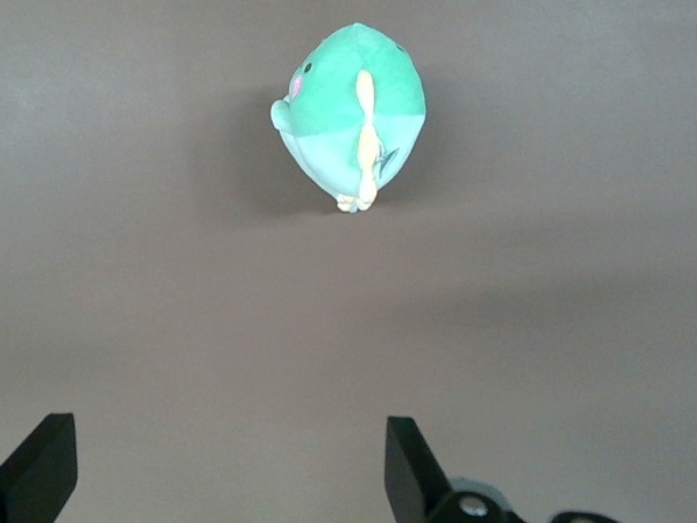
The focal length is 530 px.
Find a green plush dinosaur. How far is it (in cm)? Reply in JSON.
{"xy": [356, 114], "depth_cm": 36.8}
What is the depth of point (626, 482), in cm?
61.4
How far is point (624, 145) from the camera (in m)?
0.540
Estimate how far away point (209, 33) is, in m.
0.535
